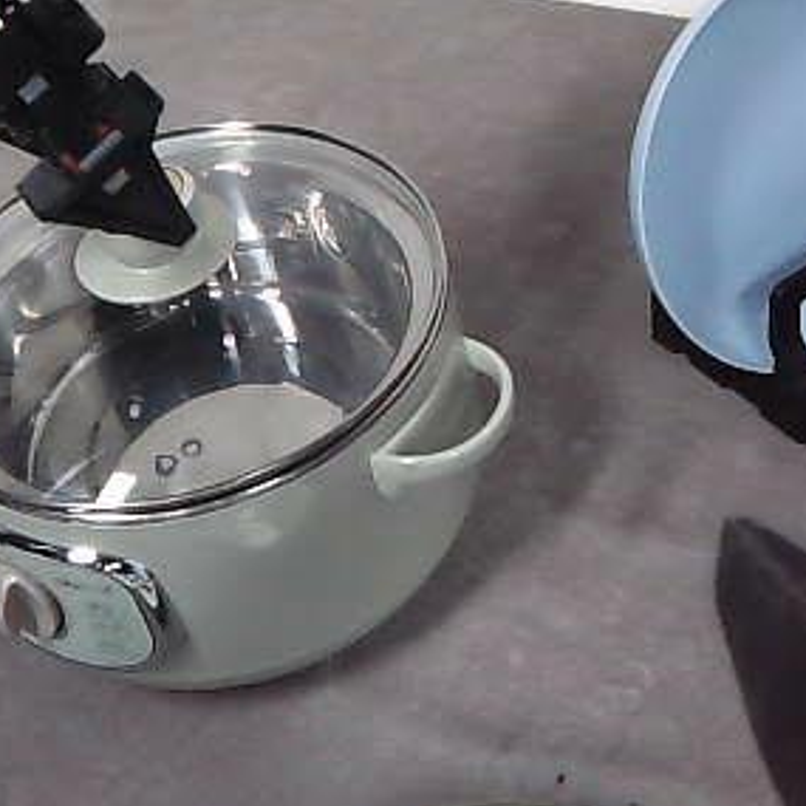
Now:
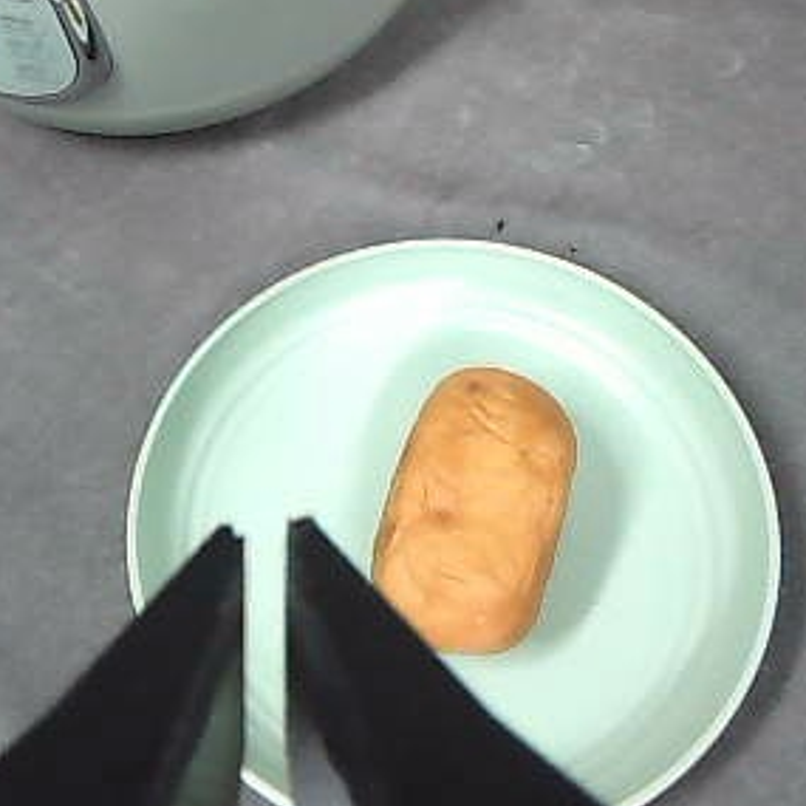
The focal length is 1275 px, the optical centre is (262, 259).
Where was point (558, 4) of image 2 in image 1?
[593, 539]
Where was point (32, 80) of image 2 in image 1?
[112, 654]
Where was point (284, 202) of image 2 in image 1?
[350, 754]
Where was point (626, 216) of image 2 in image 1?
[681, 767]
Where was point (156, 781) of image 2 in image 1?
on the gripper
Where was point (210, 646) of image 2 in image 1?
on the gripper
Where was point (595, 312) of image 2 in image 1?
out of view
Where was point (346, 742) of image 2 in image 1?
on the gripper
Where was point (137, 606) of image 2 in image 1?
out of view
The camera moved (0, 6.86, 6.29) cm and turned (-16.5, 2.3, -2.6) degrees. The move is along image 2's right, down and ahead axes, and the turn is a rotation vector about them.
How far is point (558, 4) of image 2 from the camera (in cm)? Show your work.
In image 1: (593, 539)
Lens distortion: small
With the camera's turn undone = (593, 539) rotated by (16.5, -2.3, 2.6) degrees = (528, 180)
Disparity in y = 180 - 4 = 176 px
Pixels from centre = 180 - 259 = -79 px
Depth = (focal length * move down - pixels from centre * move ahead) / disparity = (1275 * 6.86 - (-79) * 6.29) / 176 = (8746.5 - (-496.91)) / 176 = 9243.41 / 176 = 52.5 cm
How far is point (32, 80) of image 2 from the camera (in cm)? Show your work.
In image 1: (112, 654)
Lens distortion: small
With the camera's turn undone = (112, 654) rotated by (16.5, -2.3, 2.6) degrees = (58, 268)
Disparity in y = 268 - 80 = 188 px
Pixels from centre = 268 - 259 = 9 px
Depth = (focal length * move down - pixels from centre * move ahead) / disparity = (1275 * 6.86 - 9 * 6.29) / 188 = (8746.5 - 56.61) / 188 = 8689.89 / 188 = 46.2 cm
